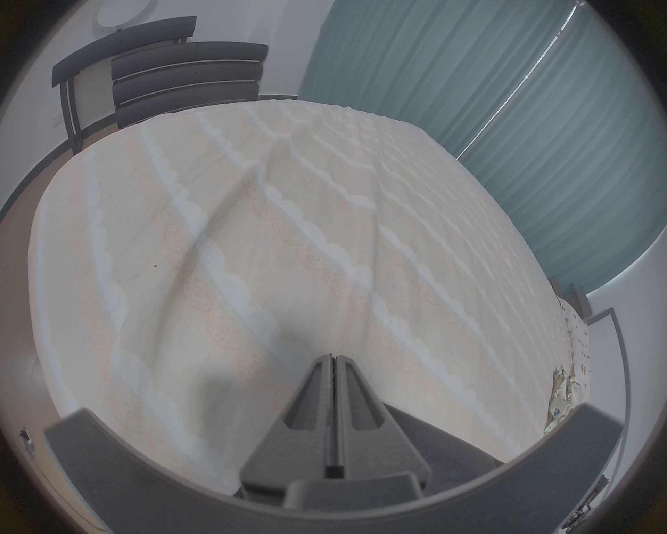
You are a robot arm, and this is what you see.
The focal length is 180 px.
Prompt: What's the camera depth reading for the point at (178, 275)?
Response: 0.089 meters

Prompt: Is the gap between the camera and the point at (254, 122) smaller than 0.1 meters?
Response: no

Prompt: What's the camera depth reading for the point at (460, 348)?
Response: 0.154 meters

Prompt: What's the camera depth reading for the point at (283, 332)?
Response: 0.104 meters

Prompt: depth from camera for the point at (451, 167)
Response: 0.585 meters

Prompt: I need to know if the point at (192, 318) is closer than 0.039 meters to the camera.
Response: no

